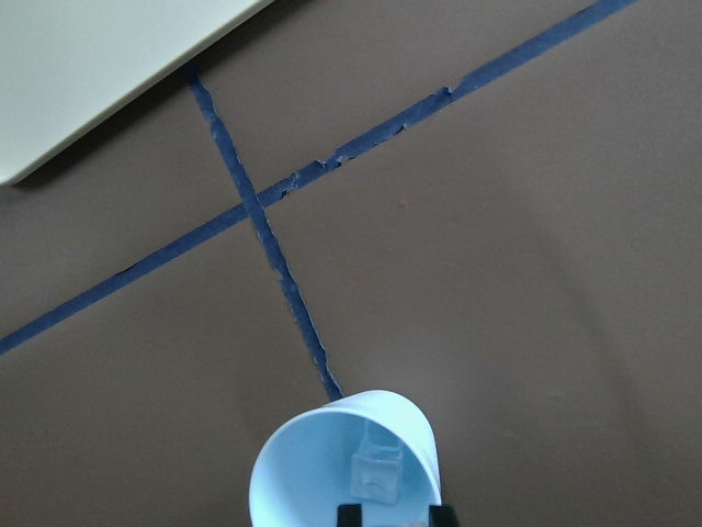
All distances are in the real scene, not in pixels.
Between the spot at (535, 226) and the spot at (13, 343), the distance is 0.344 meters.
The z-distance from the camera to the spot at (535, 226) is 0.259 meters.
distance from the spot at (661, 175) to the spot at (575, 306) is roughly 0.076 meters
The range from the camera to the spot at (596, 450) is 0.249 meters.
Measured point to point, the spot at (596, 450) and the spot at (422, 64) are 0.218 meters apart.
